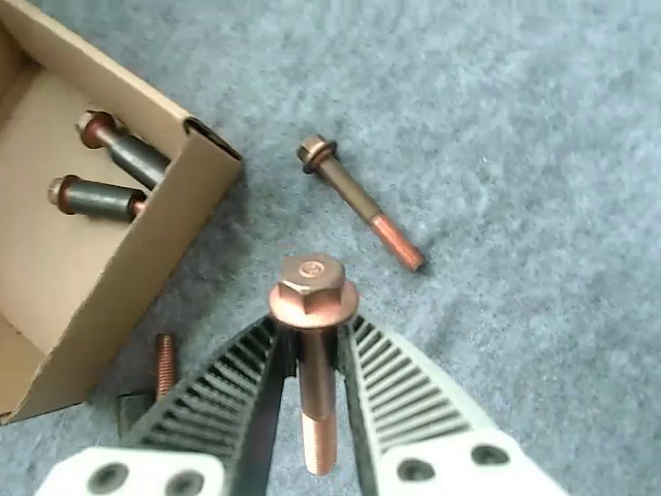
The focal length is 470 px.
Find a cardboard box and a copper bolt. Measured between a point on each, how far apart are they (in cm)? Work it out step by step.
Cardboard box: pixel (81, 278), depth ≈ 24.5 cm
Copper bolt: pixel (315, 152), depth ≈ 20.7 cm
Gap in the image plane ≈ 13.7 cm
Depth gap = 24.5 - 20.7 = 3.8 cm
Straight-line distance = √(gap in the image plane² + depth gap²) = √(13.7² + 3.8²) = 14.2 cm
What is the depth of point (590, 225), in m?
0.193
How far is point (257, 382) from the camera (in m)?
0.099
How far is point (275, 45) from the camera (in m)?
0.235
